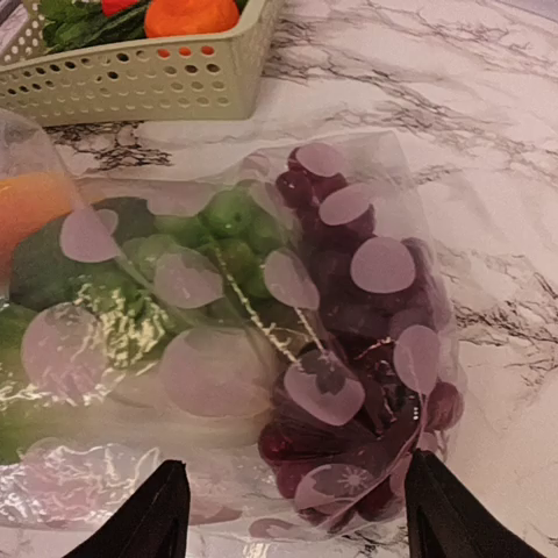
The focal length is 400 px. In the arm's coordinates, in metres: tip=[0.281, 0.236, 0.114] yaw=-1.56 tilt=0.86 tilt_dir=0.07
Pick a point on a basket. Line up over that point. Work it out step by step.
Basket: pixel (198, 76)
Spot straight below the gripper: (308, 454)
Gap right in the picture ≈ -0.064 m
Gap up in the picture ≈ 0.220 m
Picture right, in the arm's axes = (cos(yaw), sin(yaw)) = (cos(-1.56), sin(-1.56)) = (0.011, -1.000)
Picture up, in the arm's axes = (-sin(yaw), cos(yaw)) = (1.000, 0.011)
Move = gap right · picture right + gap up · picture up = -0.064 · (0.011, -1.000) + 0.220 · (1.000, 0.011) = (0.219, 0.066) m
Target = tip + move = (0.281, 0.236) + (0.219, 0.066) = (0.500, 0.302) m
Distance to move = √(0.219² + 0.066²) = 0.229 m
Lined up before moving (within 0.02 m)? 0.229 ≥ 0.02, so no
